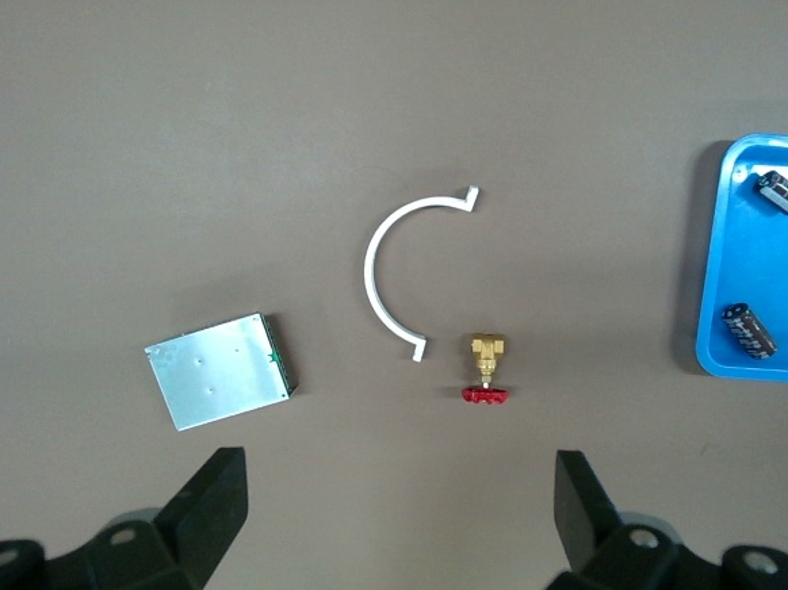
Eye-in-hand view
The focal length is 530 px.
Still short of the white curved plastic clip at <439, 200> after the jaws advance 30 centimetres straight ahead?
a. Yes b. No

a

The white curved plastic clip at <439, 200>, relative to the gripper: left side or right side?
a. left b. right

b

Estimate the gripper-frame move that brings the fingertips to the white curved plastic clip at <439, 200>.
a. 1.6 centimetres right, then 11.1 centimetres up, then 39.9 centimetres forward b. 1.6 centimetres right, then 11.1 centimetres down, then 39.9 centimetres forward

a

